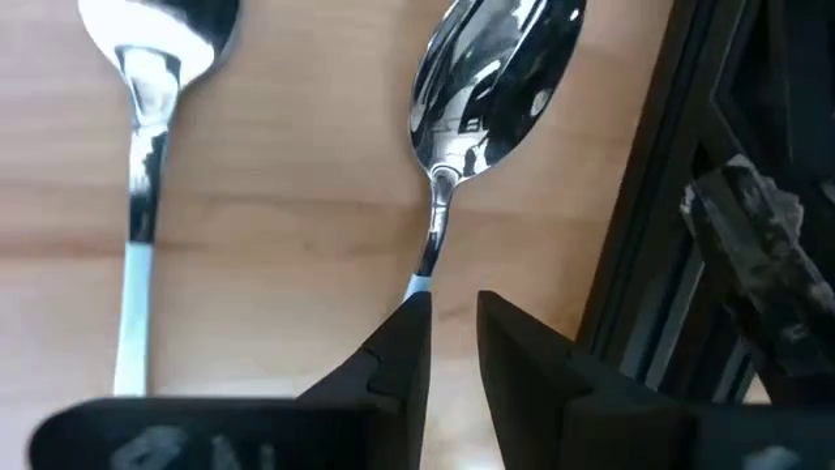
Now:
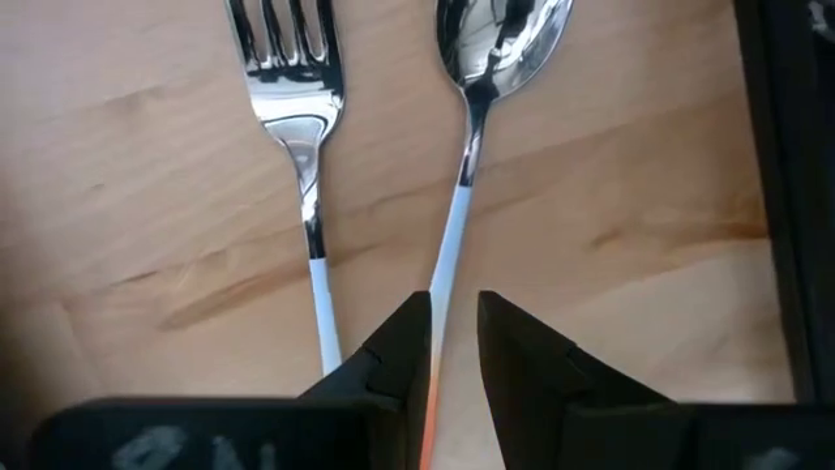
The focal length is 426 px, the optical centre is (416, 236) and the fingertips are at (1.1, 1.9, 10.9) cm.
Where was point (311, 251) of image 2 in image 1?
[133, 228]
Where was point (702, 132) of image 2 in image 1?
[566, 244]
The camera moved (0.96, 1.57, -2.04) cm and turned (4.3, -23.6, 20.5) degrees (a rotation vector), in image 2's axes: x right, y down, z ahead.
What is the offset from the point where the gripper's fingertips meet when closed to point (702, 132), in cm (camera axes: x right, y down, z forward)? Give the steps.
Same point in image 1: (566, 244)
Lens distortion: small
With the camera's turn undone = (566, 244) rotated by (-4.3, 23.6, -20.5) degrees = (805, 177)
Disparity in x = 805 - 702 = 103 px
Pixels from centre = 805 - 416 = 389 px
Depth = (focal length · move right - pixels from centre · move ahead) / disparity = (426 · 0.96 - 389 · (-2.04)) / 103 = (408.96 - (-793.56)) / 103 = 1202.52 / 103 = 11.7 cm
Right of the camera ≈ 8.0 cm
Down from the camera ≈ -2.9 cm
Offset = (right, down, depth) - fingertips = (8.0, -2.9, 11.7) - (1.1, 1.9, 10.9) = (6.9, -4.8, 0.8) cm
Between the fingers? no
